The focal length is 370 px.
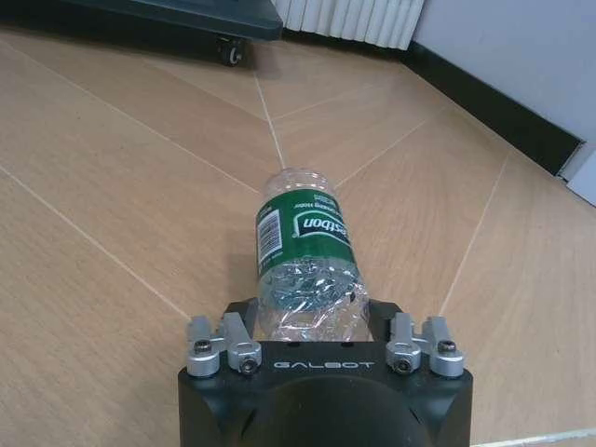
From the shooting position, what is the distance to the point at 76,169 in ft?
1.024

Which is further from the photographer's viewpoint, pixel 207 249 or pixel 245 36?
pixel 245 36

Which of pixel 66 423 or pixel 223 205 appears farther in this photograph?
pixel 223 205

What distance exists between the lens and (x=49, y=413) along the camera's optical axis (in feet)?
0.557

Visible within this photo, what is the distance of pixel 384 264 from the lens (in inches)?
11.98

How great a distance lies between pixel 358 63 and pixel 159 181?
67.4cm

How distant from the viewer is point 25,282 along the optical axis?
0.219 metres

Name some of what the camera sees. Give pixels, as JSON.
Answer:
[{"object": "clear crinkled bottle", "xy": [307, 264]}]

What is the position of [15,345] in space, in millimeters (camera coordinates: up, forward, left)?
(-62, 189, 145)

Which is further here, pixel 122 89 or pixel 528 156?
pixel 528 156

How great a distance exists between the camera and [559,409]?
0.233m

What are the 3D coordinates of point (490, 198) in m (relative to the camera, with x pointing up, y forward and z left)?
(0.034, 0.446, -0.242)

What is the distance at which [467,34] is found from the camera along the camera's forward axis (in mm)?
757

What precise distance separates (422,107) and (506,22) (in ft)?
0.689

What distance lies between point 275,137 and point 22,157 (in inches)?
10.02

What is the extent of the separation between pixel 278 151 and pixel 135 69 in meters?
0.267

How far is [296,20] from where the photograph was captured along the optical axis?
831mm

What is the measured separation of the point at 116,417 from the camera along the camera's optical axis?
17.5 centimetres
